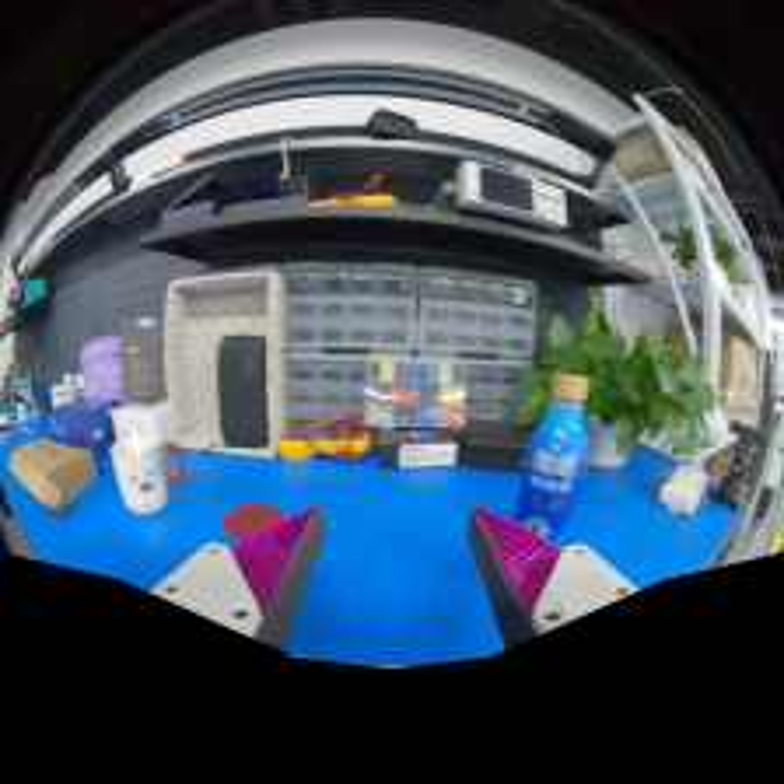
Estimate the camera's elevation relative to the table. 255 mm
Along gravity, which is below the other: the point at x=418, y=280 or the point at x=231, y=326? the point at x=231, y=326
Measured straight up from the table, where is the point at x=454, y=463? 0 mm
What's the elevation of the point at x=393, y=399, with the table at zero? 110 mm
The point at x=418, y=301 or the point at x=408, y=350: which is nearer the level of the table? the point at x=408, y=350
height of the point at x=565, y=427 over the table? 186 mm
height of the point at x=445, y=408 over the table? 95 mm
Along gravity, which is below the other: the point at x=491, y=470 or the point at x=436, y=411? the point at x=491, y=470
